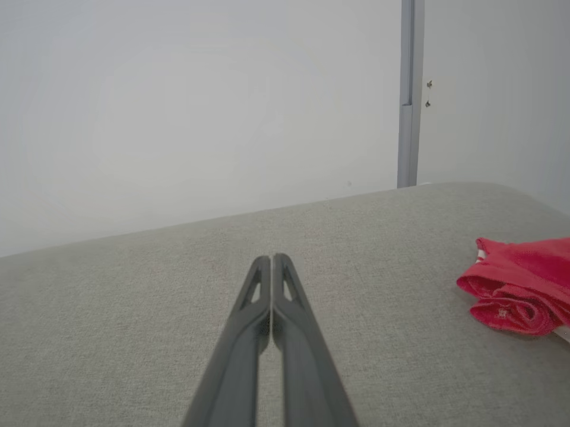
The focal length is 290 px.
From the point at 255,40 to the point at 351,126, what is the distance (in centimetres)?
24.2

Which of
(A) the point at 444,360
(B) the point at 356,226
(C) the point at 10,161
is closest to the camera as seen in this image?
(A) the point at 444,360

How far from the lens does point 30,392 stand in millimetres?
228

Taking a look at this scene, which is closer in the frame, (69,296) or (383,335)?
(383,335)

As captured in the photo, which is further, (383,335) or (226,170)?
(226,170)

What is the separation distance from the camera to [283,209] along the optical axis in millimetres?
448

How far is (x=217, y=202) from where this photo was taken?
646 millimetres

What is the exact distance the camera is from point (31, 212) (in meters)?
0.597

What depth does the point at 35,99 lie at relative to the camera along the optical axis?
49.5 cm

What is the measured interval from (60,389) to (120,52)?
51.1 cm

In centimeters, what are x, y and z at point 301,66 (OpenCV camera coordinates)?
(3.1, -26.9, 53.6)

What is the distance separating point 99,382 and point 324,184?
52.5 cm

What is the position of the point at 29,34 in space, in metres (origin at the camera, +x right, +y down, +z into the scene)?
(-0.424, -0.300, 0.440)

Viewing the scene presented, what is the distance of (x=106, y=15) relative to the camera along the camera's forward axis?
44.9cm

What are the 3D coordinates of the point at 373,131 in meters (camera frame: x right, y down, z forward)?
(0.178, -0.167, 0.604)

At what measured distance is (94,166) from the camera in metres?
0.572

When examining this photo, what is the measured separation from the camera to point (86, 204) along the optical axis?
0.608 metres

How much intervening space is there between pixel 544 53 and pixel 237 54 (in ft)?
1.884

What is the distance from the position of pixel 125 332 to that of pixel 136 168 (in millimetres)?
411

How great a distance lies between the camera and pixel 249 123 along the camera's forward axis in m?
0.574

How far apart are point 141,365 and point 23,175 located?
567mm

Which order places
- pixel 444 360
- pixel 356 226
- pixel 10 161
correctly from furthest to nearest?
1. pixel 10 161
2. pixel 356 226
3. pixel 444 360

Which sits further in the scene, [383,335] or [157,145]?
[157,145]
